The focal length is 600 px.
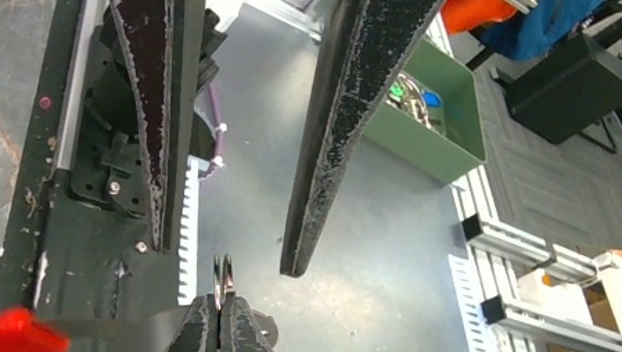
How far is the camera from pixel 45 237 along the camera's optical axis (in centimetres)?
42.3

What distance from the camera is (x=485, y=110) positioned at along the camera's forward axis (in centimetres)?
302.0

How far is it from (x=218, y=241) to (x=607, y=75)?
2961 millimetres

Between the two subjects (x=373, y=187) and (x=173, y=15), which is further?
(x=373, y=187)

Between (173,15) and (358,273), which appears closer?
(173,15)

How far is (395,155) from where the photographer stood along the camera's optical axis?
778 mm

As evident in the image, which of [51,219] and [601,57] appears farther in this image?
[601,57]

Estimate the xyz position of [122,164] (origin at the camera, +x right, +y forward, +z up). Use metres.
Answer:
(-0.160, 0.492, 0.010)

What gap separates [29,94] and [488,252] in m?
0.578

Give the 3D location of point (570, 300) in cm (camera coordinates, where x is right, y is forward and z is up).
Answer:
(34.6, 85.0, -17.0)

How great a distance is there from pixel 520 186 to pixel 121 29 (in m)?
2.843

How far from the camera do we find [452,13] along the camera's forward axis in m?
1.460

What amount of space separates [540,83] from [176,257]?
2.970 metres

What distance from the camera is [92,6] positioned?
0.586 m

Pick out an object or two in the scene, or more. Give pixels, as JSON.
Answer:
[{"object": "keyring", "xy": [225, 275]}]

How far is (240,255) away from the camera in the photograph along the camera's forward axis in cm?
53.3

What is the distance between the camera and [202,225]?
524 millimetres

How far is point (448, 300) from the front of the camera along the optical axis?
0.690m
